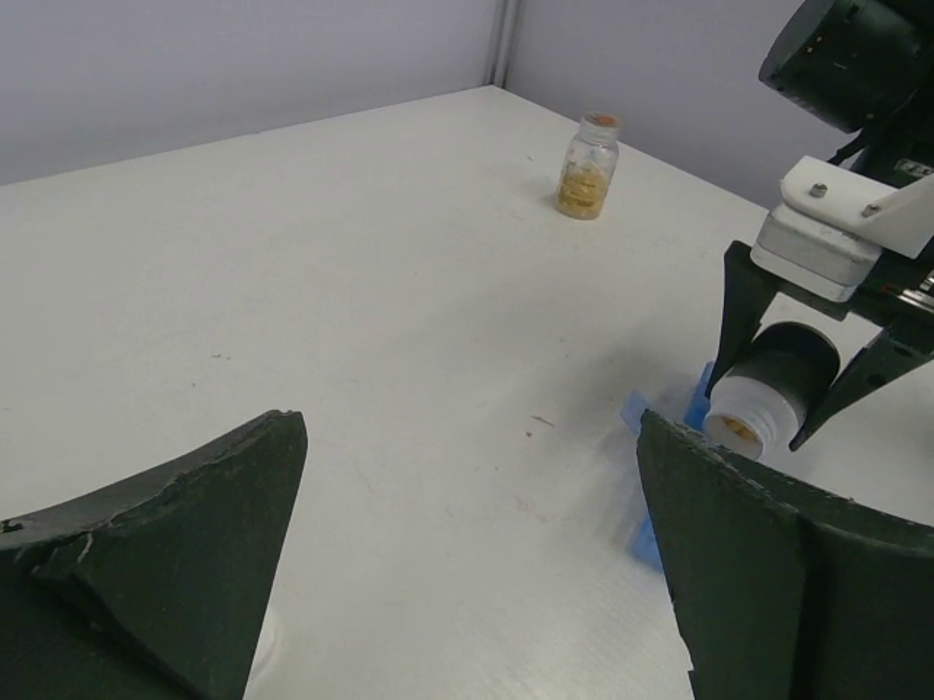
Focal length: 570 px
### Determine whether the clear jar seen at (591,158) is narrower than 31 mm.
no

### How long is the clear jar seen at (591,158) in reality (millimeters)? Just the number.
102

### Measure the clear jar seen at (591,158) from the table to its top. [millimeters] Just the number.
92

